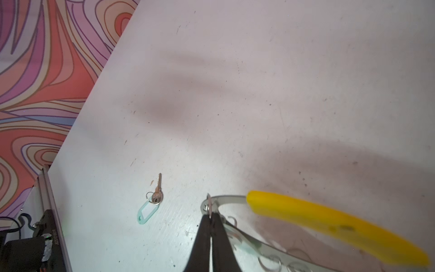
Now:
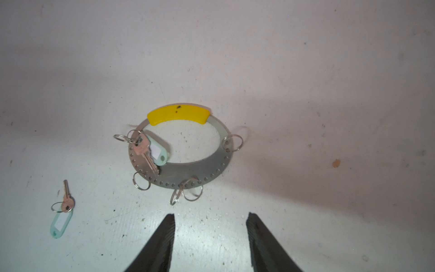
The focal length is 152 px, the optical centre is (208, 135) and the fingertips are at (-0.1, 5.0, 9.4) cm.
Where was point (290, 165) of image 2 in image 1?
out of view
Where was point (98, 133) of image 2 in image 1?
[200, 140]
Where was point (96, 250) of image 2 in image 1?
[169, 257]
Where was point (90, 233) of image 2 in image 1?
[169, 236]
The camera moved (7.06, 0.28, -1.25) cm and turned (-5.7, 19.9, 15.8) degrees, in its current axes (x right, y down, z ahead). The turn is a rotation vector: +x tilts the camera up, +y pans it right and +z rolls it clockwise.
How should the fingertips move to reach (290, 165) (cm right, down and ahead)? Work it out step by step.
Same point in image 1: out of view, so can't triangulate
Estimated depth ≈ 15.4 cm
Right of the camera = (x − centre x) × depth / focal length = (290 − 208) × 15.4 / 152 = 8.3 cm
Down from the camera = (y − centre y) × depth / focal length = (165 − 135) × 15.4 / 152 = 3.0 cm
Offset = (right, down, depth) − fingertips = (8.3, 3.0, 15.4) − (-0.1, 5.0, 9.4) = (8.4, -2.0, 6.0) cm
Between the fingers? no
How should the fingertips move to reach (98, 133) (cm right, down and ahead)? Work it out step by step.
Same point in image 1: (200, 140)
Lens distortion: small
Without the rotation = (200, 140) rotated by (5.7, -19.9, -15.8) degrees = (144, 135)
Disparity in x = 144 − 98 = 46 px
Pixels from centre = 144 − 208 = -64 px
Depth = (focal length × move right − pixels from centre × move ahead) / disparity = (152 × 7.06 − (-64) × (-1.25)) / 46 = (1073.12 − 80) / 46 = 993.12 / 46 = 21.6 cm
Right of the camera = (x − centre x) × depth / focal length = (98 − 208) × 21.6 / 152 = -15.6 cm
Down from the camera = (y − centre y) × depth / focal length = (133 − 135) × 21.6 / 152 = -0.3 cm
Offset = (right, down, depth) − fingertips = (-15.6, -0.3, 21.6) − (-0.1, 5.0, 9.4) = (-15.5, -5.3, 12.2) cm
Between the fingers? no
